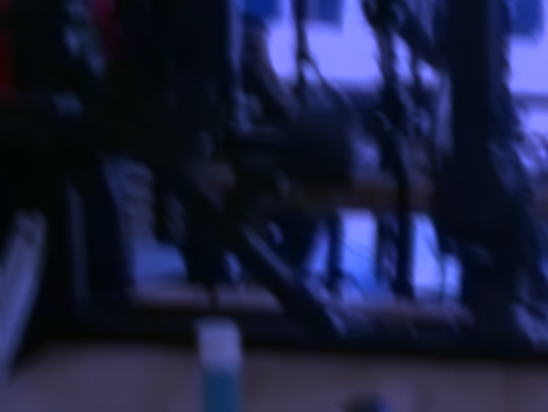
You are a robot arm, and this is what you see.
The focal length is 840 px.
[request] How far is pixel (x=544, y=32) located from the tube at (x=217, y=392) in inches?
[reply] 161.8 inches
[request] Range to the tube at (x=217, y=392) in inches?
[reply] 19.4 inches
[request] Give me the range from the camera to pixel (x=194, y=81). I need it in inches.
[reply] 18.0 inches
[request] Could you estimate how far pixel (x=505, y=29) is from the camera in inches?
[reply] 24.9 inches
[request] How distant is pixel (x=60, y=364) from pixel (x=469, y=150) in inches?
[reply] 14.0 inches
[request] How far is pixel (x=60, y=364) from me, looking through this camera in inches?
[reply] 27.2 inches
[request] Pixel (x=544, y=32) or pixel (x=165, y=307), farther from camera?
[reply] pixel (x=544, y=32)
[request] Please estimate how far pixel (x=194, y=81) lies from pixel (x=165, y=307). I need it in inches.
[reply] 13.8 inches
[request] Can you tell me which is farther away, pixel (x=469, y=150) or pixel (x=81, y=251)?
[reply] pixel (x=81, y=251)
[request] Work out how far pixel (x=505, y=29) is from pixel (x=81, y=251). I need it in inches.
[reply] 15.2 inches
